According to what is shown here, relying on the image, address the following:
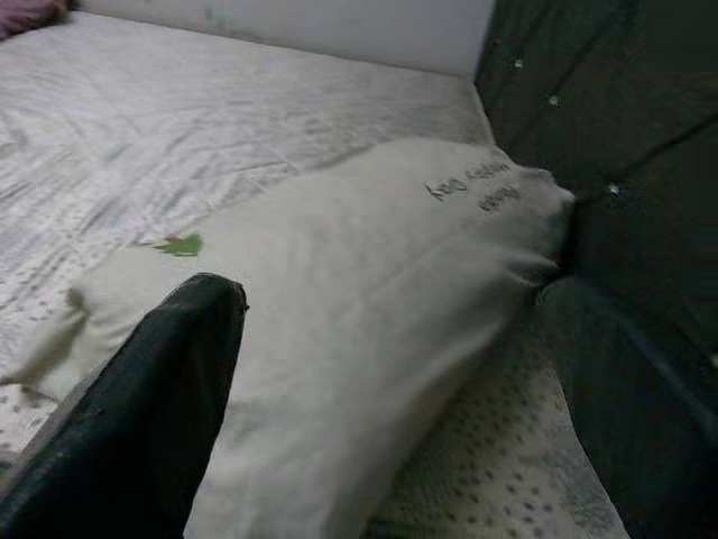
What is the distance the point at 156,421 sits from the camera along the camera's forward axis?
0.204 feet

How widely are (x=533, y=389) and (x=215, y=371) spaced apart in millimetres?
492

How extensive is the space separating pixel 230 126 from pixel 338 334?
2.338ft

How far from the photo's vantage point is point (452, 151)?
1.920 ft

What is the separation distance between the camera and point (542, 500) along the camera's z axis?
1.367 ft

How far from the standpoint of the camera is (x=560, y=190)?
24.62 inches

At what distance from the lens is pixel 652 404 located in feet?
0.224

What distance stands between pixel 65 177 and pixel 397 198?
1.826 ft

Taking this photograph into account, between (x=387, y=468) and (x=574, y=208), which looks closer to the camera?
(x=387, y=468)

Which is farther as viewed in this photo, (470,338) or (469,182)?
(469,182)

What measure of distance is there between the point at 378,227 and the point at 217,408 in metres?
0.352

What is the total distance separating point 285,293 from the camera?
1.197 feet

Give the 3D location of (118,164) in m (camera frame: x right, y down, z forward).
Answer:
(-0.402, -0.170, 0.758)

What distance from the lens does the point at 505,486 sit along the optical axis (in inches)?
16.61

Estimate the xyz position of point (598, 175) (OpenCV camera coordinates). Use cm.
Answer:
(30.2, -11.5, 57.6)

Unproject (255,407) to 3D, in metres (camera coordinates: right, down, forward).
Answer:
(-0.071, 0.096, 0.313)

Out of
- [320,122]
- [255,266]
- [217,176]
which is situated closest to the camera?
[255,266]

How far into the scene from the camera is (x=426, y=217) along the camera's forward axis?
0.457 m

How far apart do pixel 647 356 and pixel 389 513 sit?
37.5cm

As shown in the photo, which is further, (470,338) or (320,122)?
(320,122)

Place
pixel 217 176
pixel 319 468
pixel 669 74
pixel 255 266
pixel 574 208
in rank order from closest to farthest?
pixel 319 468 → pixel 255 266 → pixel 669 74 → pixel 574 208 → pixel 217 176

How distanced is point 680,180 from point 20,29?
1486mm

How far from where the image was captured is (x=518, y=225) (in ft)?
1.698
